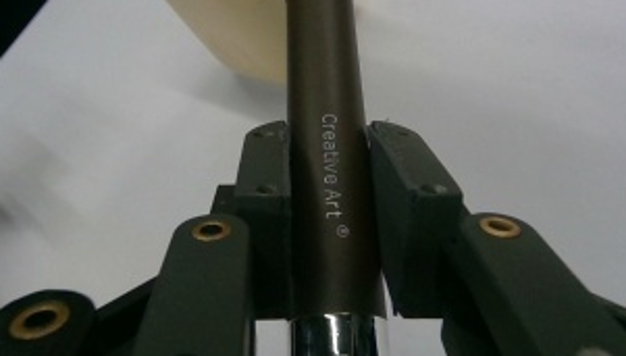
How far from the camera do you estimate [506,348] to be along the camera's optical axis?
0.182ft

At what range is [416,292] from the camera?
0.08 meters

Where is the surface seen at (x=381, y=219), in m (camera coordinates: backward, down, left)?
(-0.087, 0.008, -0.013)

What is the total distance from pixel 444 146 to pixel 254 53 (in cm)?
12.4

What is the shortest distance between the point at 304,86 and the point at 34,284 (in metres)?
0.32

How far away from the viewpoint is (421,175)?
0.08m

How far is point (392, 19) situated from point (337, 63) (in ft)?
0.71

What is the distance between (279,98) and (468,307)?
0.25 m

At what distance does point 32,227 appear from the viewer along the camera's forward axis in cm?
35.4

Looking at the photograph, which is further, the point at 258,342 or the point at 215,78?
the point at 215,78

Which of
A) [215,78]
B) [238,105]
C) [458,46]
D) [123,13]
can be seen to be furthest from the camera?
[123,13]

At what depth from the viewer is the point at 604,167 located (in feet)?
0.67

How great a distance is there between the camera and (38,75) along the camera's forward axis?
468 mm

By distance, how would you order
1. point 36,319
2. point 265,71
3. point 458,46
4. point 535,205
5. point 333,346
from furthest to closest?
point 265,71
point 458,46
point 535,205
point 333,346
point 36,319

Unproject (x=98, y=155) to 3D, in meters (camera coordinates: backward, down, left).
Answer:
(-0.362, -0.019, 0.175)

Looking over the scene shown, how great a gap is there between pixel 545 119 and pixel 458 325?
18.4 cm

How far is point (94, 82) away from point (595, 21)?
0.40 meters

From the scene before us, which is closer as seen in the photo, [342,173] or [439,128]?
[342,173]

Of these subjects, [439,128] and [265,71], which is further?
[265,71]

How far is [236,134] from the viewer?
1.010ft

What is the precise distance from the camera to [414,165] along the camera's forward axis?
79mm

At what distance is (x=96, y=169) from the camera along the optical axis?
1.161 feet

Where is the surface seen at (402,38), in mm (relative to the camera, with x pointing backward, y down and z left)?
(-286, -88, -56)
